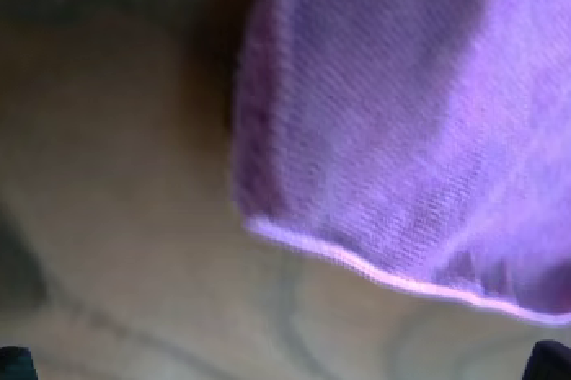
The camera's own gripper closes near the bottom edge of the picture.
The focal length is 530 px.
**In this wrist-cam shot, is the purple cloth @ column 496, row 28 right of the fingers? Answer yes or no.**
Yes.

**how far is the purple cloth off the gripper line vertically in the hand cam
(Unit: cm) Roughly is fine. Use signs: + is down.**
-5

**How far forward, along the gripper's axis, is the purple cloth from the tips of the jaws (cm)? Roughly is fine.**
8

